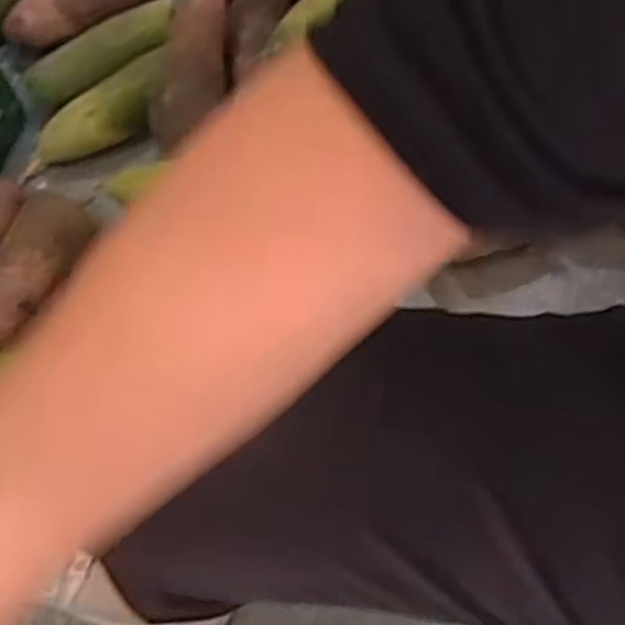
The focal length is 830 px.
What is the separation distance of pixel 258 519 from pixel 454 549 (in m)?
0.08

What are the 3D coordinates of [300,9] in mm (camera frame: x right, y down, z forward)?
(-7, -284, 819)

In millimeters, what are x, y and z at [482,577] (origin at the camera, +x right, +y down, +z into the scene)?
(67, 105, 317)

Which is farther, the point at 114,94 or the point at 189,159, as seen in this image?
the point at 114,94

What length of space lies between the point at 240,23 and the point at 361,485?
675 millimetres

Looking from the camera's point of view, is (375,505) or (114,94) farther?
(114,94)

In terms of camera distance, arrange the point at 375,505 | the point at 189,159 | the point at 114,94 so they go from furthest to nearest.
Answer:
the point at 114,94 > the point at 375,505 > the point at 189,159

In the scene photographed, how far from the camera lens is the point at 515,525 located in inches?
12.03

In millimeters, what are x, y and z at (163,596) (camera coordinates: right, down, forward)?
(-55, 108, 317)

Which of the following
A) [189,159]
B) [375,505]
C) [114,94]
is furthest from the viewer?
[114,94]

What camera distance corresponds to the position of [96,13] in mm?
907

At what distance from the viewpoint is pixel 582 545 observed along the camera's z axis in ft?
1.08

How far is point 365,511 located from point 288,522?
0.089 ft

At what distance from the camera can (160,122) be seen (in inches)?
33.07

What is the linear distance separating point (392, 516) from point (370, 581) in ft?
0.13

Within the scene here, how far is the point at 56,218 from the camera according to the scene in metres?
0.76

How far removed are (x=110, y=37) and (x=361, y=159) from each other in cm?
72.3

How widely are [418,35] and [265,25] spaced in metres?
0.68

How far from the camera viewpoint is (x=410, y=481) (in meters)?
0.29

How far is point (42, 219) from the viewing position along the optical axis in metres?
0.76

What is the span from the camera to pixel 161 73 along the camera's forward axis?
821 mm

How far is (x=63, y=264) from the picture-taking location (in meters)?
0.76
